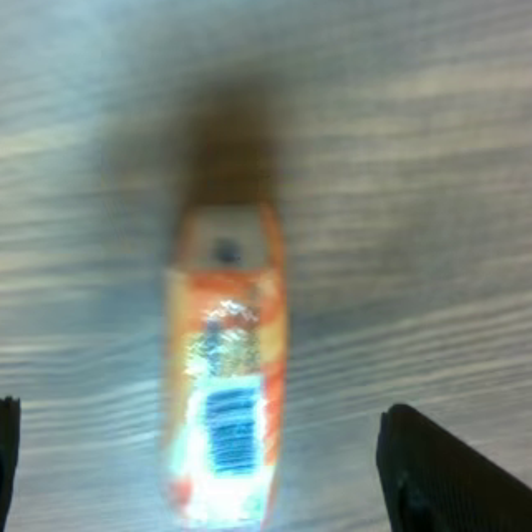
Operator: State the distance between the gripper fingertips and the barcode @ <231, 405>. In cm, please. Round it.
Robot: 3 cm
